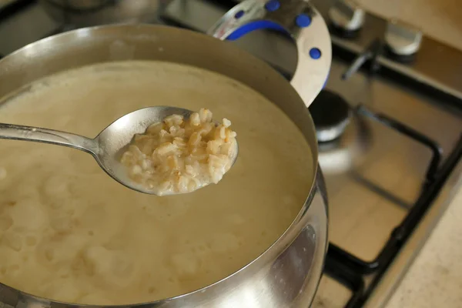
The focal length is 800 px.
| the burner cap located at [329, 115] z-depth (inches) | 26.9 |
